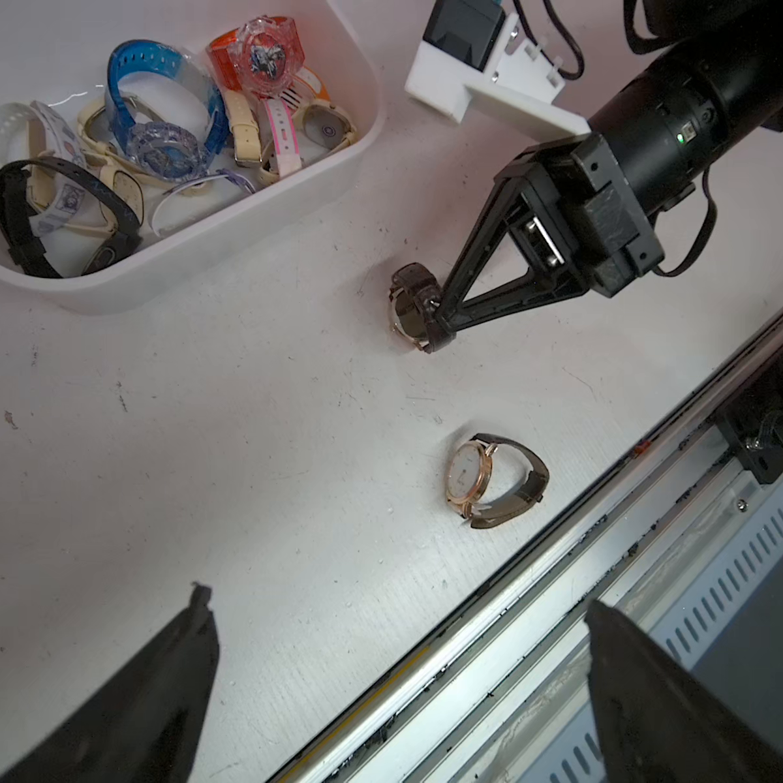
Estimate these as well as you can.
Only counting the approach direction, the storage box seen at x=174, y=271 is forward of the fingertip plane by 20 cm.
To face the storage box seen at x=174, y=271 head-on, the arm should shift in its camera frame up.
